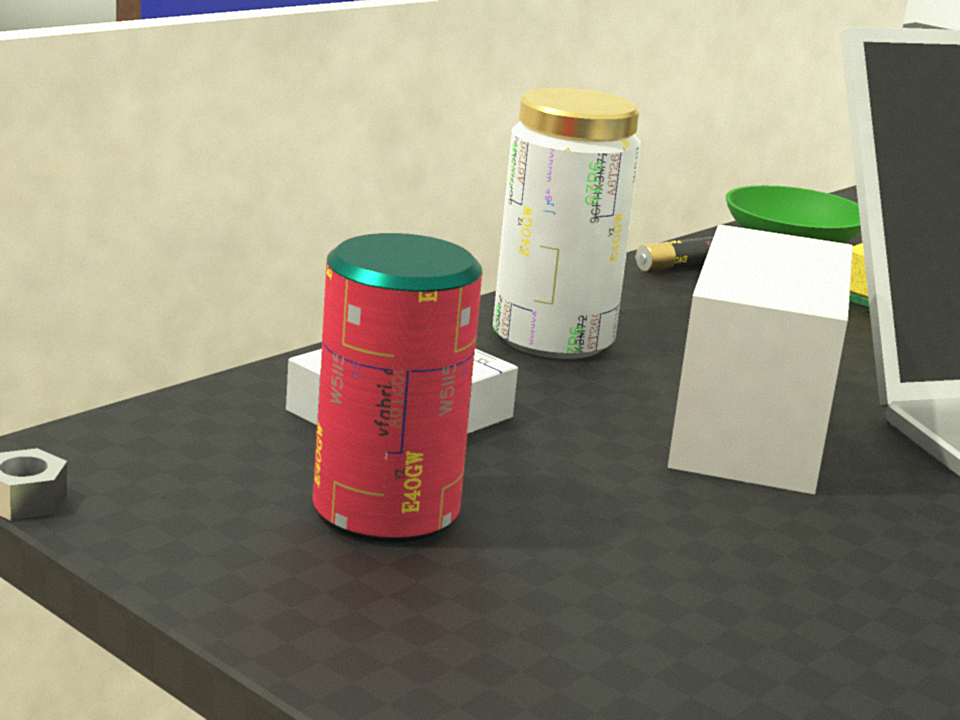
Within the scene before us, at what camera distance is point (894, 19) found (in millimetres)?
1909

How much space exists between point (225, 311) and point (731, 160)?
2.321ft

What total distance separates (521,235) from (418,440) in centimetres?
24.6

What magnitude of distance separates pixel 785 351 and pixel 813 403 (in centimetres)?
2.9

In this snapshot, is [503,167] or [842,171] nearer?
[503,167]

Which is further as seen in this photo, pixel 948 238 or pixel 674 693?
pixel 948 238

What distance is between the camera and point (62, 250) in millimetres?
1095

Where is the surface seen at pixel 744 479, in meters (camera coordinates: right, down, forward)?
(0.129, 0.058, 0.776)

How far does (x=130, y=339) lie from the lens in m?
1.166

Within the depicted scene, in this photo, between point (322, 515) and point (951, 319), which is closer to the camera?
point (322, 515)

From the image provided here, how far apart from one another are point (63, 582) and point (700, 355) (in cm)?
31.1

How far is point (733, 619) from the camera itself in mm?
654

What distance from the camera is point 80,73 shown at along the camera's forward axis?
3.482 feet

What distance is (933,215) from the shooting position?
2.902 ft

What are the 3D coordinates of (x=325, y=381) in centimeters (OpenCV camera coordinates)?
(-6.6, 0.9, 67.6)

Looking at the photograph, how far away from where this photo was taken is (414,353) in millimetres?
652

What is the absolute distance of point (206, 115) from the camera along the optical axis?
1.154 metres
